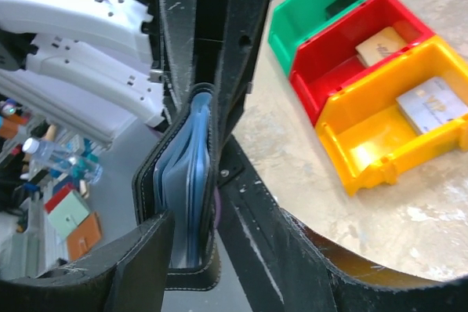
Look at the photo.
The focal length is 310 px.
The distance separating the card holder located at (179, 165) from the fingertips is 0.03 metres.
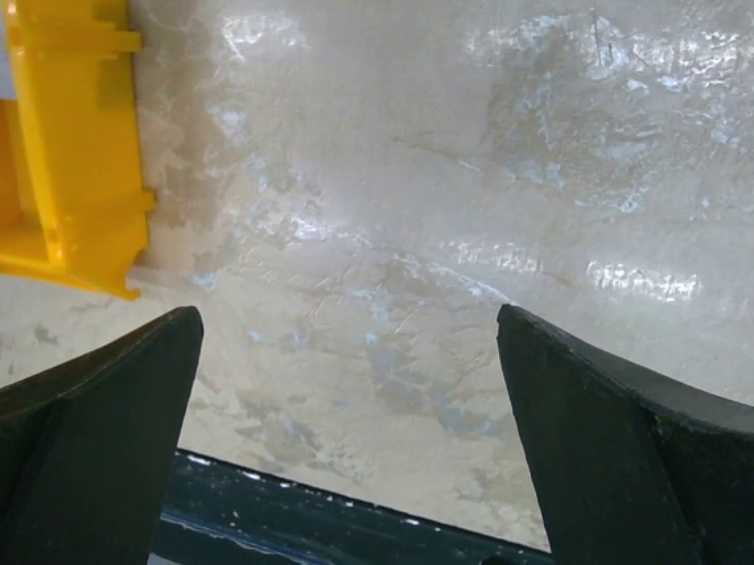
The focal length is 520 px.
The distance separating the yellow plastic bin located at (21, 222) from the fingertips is 0.31 metres.
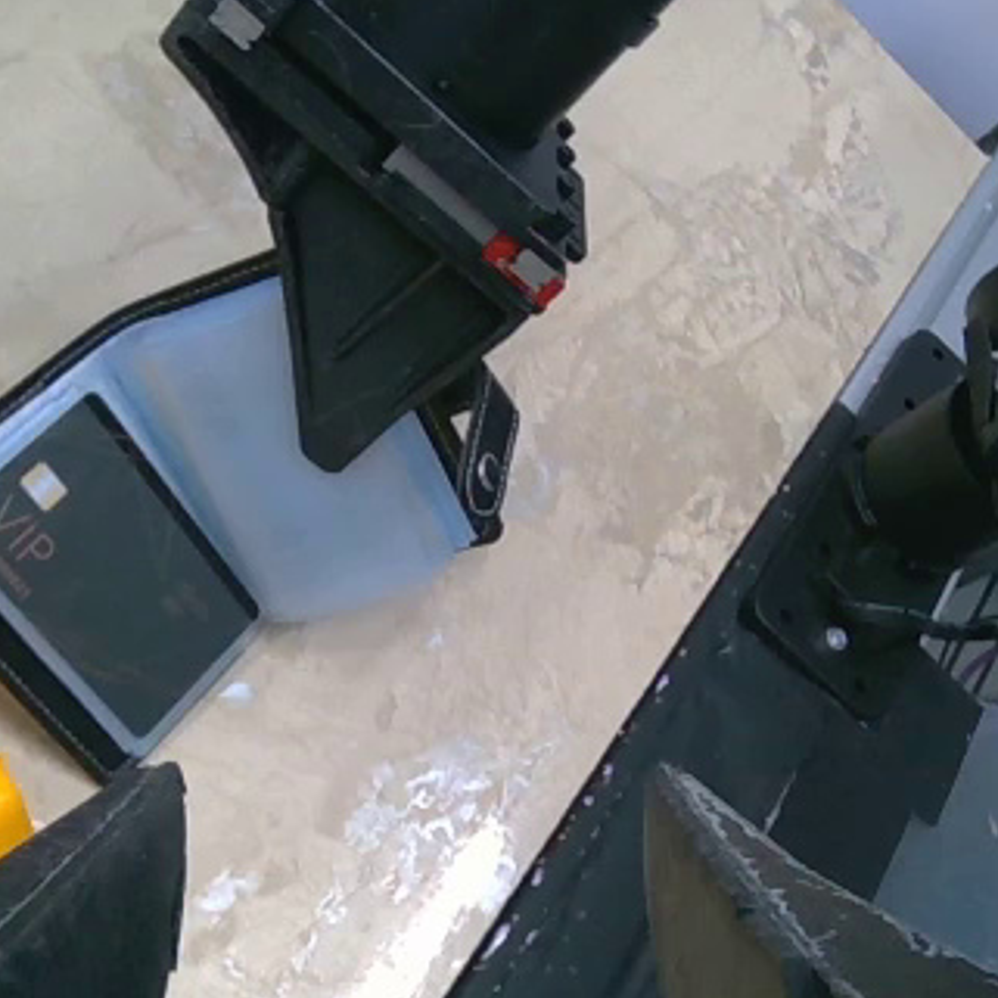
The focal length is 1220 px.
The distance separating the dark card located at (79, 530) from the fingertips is 0.20 metres.
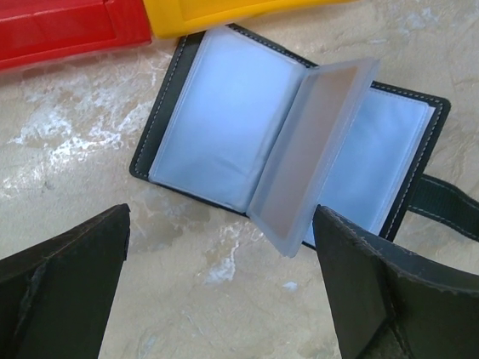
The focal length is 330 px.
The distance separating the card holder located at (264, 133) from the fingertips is 0.06 metres.
